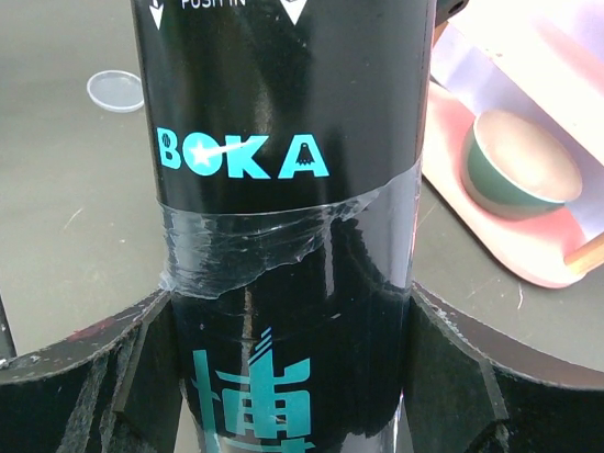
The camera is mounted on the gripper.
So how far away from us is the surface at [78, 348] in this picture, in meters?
0.083 meters or so.
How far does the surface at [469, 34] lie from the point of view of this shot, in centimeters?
About 46.8 centimeters from the camera.
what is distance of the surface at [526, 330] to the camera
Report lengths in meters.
Close to 0.497 meters.
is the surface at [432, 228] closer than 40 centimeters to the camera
no
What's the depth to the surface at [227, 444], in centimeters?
It's 10.7 centimeters away.
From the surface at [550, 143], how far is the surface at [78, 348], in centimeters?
approx 61.2 centimeters
